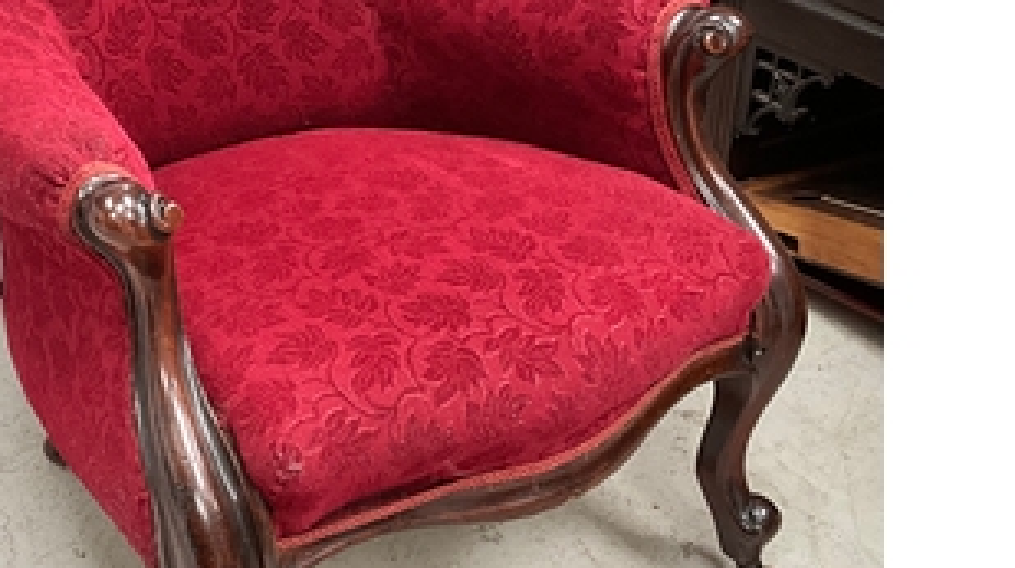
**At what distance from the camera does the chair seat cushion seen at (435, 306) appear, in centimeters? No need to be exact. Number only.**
156

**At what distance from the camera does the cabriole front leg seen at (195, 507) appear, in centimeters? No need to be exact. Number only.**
148

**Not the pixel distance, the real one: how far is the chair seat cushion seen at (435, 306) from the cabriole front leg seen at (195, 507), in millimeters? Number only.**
245

